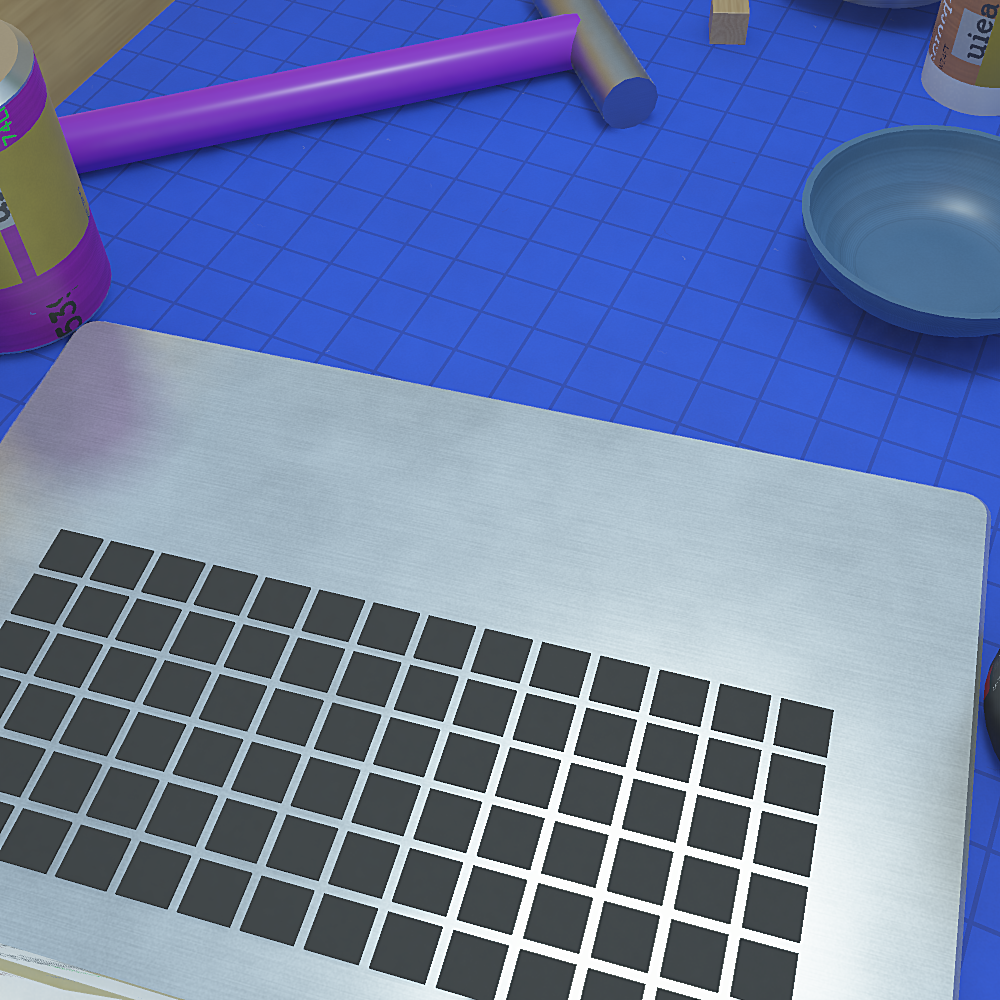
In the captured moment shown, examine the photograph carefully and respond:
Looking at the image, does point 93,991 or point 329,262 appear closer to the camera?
point 93,991

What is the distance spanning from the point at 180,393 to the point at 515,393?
0.126m

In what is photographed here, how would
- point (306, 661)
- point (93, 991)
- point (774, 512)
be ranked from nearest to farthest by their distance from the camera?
1. point (93, 991)
2. point (306, 661)
3. point (774, 512)

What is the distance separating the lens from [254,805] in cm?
37.2

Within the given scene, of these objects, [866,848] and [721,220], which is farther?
[721,220]

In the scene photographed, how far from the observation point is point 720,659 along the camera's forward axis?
0.398 meters

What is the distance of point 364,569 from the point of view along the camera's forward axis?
42.3 cm

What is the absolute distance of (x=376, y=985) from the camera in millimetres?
340

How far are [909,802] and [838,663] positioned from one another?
1.90 inches

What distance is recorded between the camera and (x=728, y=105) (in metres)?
0.591

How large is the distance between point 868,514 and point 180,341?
0.867ft

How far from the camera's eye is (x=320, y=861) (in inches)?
14.20

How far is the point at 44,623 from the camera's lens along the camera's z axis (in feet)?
1.354

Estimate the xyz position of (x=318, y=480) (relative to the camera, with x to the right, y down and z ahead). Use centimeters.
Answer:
(-6.4, -0.7, 44.6)

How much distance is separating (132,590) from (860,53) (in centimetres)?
43.1

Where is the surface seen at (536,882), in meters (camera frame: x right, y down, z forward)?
(0.010, 0.108, 0.357)

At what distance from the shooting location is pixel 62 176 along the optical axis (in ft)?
1.538
